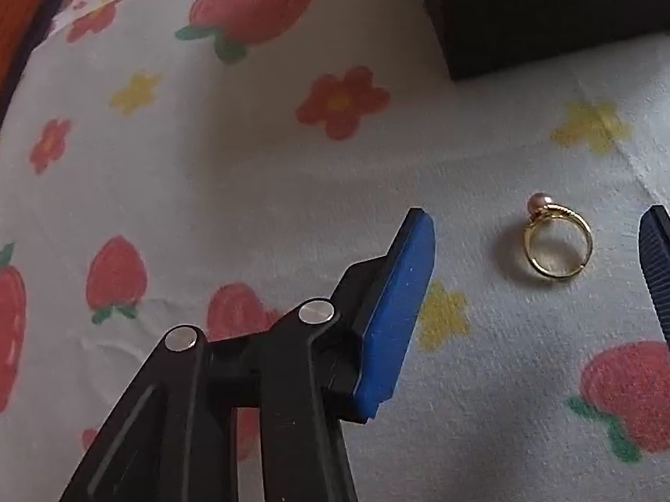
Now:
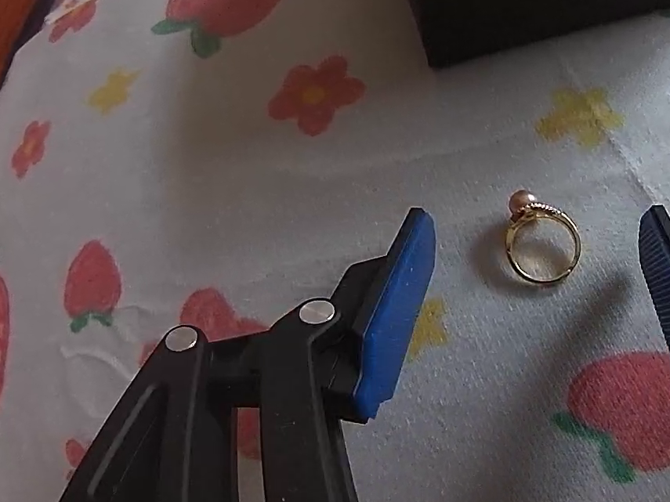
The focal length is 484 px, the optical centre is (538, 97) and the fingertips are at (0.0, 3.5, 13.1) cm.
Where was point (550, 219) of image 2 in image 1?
[564, 219]
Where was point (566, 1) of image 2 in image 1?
[580, 21]
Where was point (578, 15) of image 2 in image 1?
[590, 33]
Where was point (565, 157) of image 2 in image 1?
[578, 162]
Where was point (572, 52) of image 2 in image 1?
[584, 67]
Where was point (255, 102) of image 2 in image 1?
[283, 108]
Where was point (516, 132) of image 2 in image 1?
[532, 140]
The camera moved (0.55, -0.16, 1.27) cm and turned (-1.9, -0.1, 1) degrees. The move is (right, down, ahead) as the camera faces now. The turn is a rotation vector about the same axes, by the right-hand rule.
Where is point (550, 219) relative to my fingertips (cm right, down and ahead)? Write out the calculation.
Same point in image 1: (564, 219)
Lens distortion: small
With the camera's turn undone = (564, 219) rotated by (1.9, 0.1, -1) degrees = (567, 202)
Parallax in x = 567 - 550 = 17 px
Pixels from centre = 567 - 538 = 29 px
Depth = (focal length * move right - pixels from centre * move ahead) / parallax = (484 * 0.55 - 29 * 1.27) / 17 = (266.2 - 36.83) / 17 = 229.37 / 17 = 13.5 cm
Right of the camera = (x - centre x) * depth / focal length = (550 - 538) * 13.5 / 484 = 0.3 cm
Down from the camera = (y - centre y) * depth / focal length = (219 - 97) * 13.5 / 484 = 3.4 cm
Offset = (right, down, depth) - fingertips = (0.3, 3.4, 13.5) - (0.0, 3.5, 13.1) = (0.3, -0.1, 0.4) cm
Is that point where the fingertips would close? yes
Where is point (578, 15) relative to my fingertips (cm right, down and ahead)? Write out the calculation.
Same point in image 1: (590, 33)
Lens distortion: small
With the camera's turn undone = (590, 33) rotated by (1.9, 0.1, -1) degrees = (590, 16)
Parallax in x = 590 - 578 = 12 px
Pixels from centre = 590 - 538 = 52 px
Depth = (focal length * move right - pixels from centre * move ahead) / parallax = (484 * 0.55 - 52 * 1.27) / 12 = (266.2 - 66.04) / 12 = 200.16 / 12 = 16.7 cm
Right of the camera = (x - centre x) * depth / focal length = (578 - 538) * 16.7 / 484 = 1.4 cm
Down from the camera = (y - centre y) * depth / focal length = (15 - 97) * 16.7 / 484 = -2.8 cm
Offset = (right, down, depth) - fingertips = (1.4, -2.8, 16.7) - (0.0, 3.5, 13.1) = (1.4, -6.3, 3.6) cm
Is that point where the fingertips would close? no
